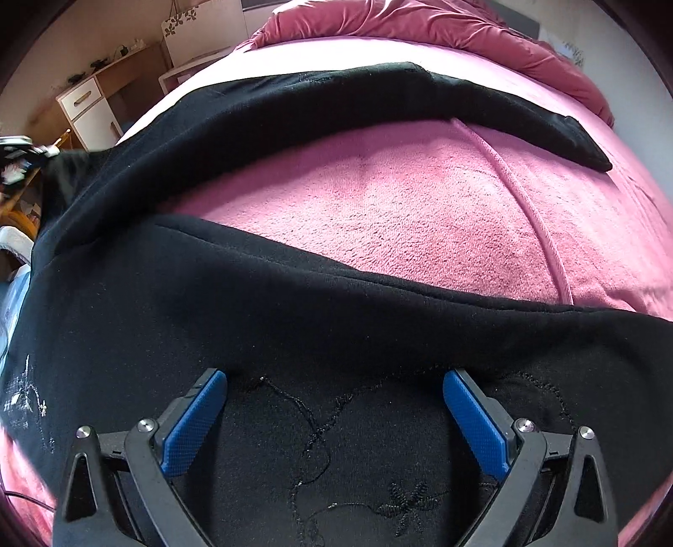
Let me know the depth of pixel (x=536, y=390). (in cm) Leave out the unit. 9.3
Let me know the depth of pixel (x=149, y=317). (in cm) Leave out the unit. 13.1
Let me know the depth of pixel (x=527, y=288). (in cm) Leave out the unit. 11.9
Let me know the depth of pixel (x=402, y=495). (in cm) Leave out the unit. 8.7
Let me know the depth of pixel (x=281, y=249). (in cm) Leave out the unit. 13.5
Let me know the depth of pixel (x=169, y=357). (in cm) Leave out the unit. 11.8
